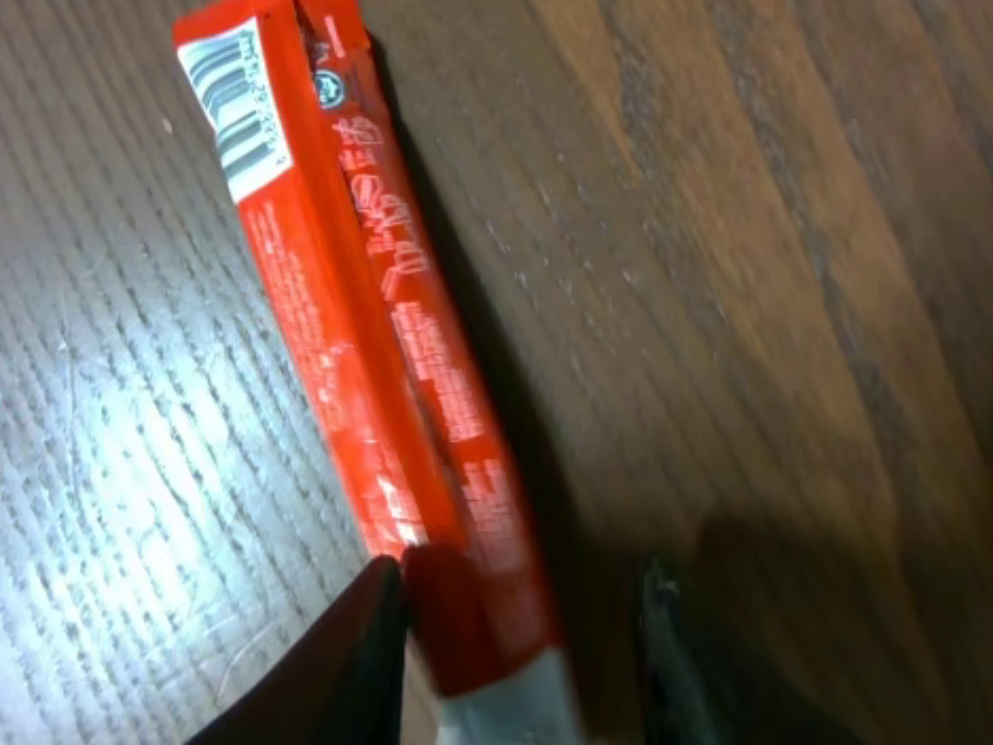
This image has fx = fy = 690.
Is the packet located at (x=272, y=45) less or more of a hazard to an arm working on the left side of the view than to one on the right? More
For a person standing where the camera is and facing the same way, which hand, left or right, is farther from the packet located at (x=272, y=45)? Right
